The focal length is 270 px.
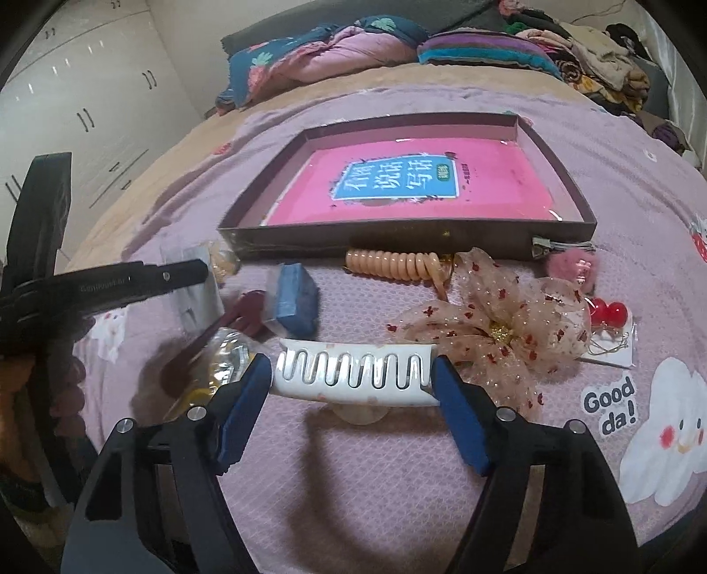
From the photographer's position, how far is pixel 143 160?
161.8cm

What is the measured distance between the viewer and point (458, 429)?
0.08 m

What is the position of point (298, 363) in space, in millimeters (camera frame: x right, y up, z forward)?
(-23, -32, 113)

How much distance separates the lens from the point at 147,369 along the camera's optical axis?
0.19m

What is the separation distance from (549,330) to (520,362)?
0.86 inches

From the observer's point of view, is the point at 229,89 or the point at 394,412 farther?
the point at 229,89

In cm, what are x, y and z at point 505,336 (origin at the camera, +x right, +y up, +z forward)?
(7.9, -2.4, 12.2)

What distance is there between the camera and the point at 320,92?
73.9cm

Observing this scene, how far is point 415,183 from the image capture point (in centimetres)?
24.2

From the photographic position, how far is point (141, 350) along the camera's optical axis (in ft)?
0.68

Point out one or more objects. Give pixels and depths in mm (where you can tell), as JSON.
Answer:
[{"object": "shallow brown box", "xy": [397, 240], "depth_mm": 176}, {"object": "orange coil tie", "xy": [389, 264]}]

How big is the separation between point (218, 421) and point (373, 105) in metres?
0.55

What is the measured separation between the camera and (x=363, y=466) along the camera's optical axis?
0.12 m

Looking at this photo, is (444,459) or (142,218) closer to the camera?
(444,459)

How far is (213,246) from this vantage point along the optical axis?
0.741 feet

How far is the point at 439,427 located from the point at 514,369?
0.153 ft

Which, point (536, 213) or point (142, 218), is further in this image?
point (142, 218)

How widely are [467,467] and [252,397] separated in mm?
104
